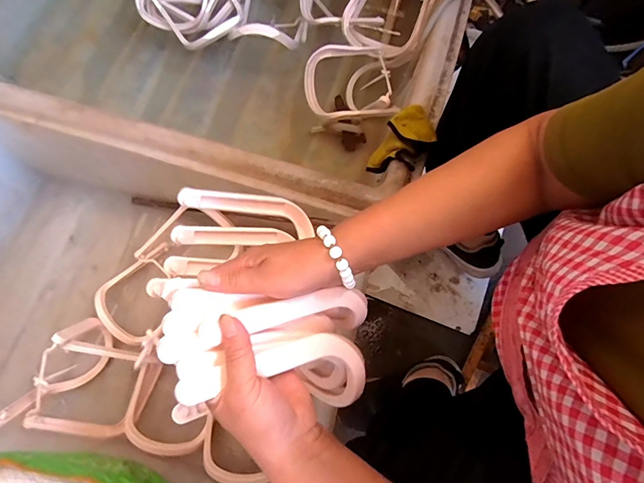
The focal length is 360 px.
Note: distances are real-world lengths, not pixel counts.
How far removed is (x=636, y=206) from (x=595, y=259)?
0.146 feet

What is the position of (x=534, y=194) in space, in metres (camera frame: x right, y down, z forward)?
(0.190, -0.042, 0.319)

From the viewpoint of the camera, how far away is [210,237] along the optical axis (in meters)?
0.455

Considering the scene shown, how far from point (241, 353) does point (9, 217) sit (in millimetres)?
857

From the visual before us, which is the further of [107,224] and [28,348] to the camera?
[107,224]

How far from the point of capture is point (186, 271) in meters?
0.448

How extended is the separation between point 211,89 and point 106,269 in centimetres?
49.5

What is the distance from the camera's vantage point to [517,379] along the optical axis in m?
0.376

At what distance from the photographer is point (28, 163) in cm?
83.5

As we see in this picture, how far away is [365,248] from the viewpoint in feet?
1.026

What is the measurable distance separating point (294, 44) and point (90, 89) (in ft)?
1.633

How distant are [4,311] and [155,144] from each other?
550mm

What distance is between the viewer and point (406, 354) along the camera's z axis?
77.1 centimetres

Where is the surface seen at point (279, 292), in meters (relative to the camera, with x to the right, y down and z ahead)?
(-0.036, 0.044, 0.308)

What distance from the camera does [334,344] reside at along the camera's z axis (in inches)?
13.50

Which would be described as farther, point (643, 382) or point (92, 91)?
point (92, 91)

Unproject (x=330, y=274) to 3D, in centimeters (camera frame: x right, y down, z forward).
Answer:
(0.7, 2.9, 31.2)

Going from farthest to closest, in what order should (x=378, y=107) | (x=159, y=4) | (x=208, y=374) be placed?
(x=159, y=4) → (x=378, y=107) → (x=208, y=374)

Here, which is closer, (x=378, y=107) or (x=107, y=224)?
(x=378, y=107)

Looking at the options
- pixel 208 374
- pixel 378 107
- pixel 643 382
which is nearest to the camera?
pixel 643 382

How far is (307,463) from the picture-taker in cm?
27.3

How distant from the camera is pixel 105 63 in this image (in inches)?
34.63

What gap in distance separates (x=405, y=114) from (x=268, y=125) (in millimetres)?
381
